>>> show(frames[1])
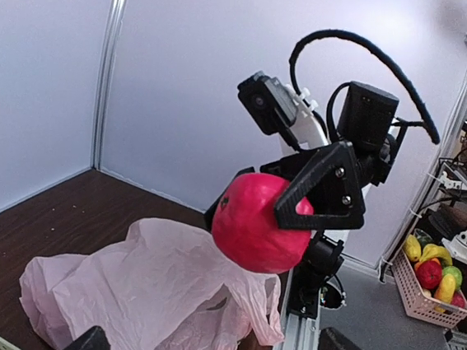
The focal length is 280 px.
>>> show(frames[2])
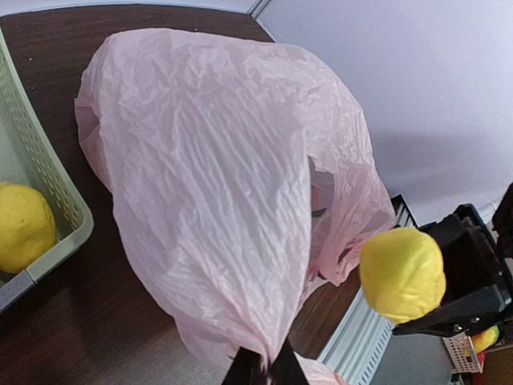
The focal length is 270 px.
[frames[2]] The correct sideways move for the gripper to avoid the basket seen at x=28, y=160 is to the right.
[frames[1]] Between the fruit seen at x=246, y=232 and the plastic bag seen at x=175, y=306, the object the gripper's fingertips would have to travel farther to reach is the plastic bag.
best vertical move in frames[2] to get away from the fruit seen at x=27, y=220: down
